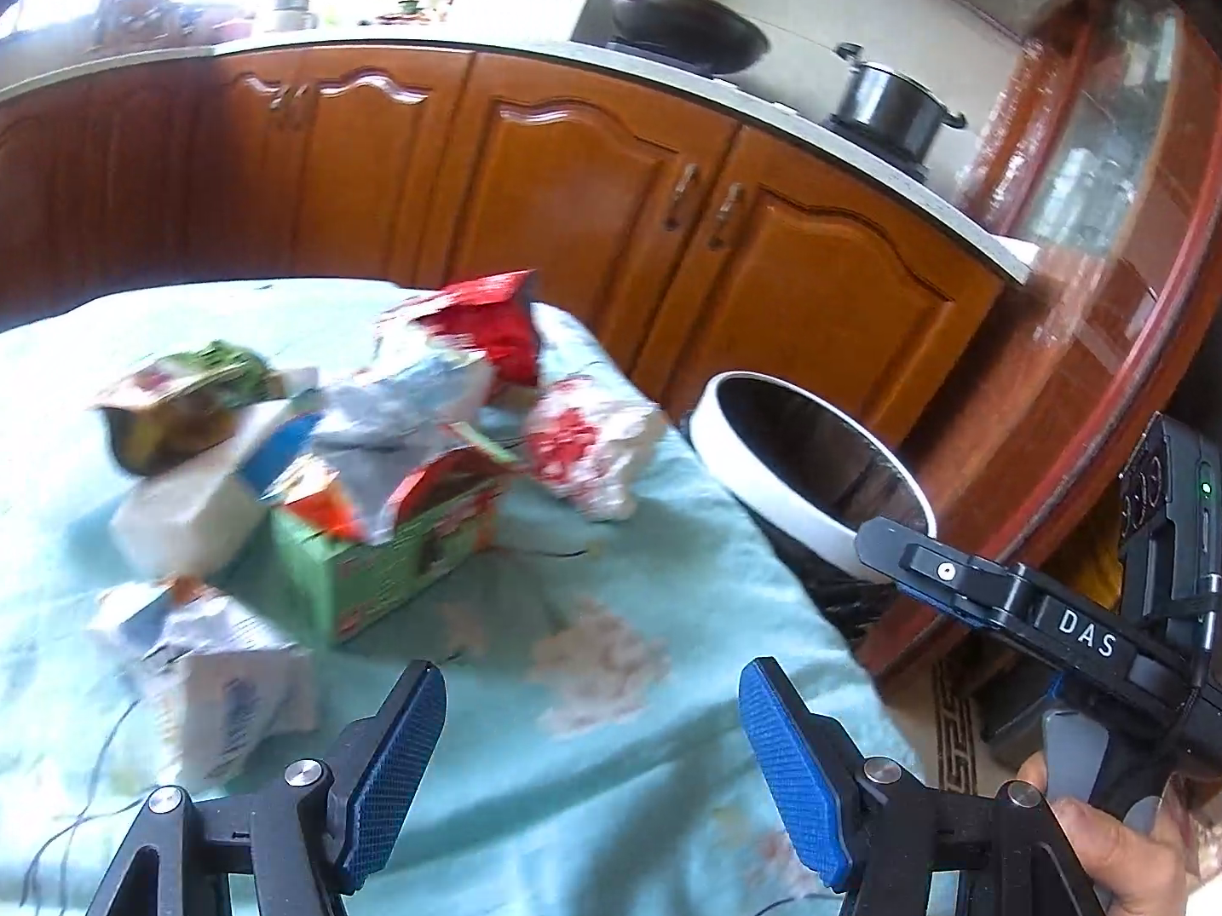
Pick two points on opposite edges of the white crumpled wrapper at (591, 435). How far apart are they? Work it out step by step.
True span ≈ 6.3 cm
Endpoints: (565, 500), (611, 389)
Span in pixels = √((611 − 565)² + (500 − 389)²) = 120 px
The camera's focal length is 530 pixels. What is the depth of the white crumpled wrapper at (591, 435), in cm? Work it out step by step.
Depth = focal length × true span ÷ span in pixels = 530 × 6.3 ÷ 120 = 27.8 cm
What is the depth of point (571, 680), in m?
0.20
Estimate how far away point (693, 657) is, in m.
0.23
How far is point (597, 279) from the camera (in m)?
0.78
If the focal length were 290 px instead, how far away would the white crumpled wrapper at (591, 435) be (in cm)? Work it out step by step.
Depth = focal length × true span ÷ span in pixels = 290 × 6.3 ÷ 120 = 15.2 cm
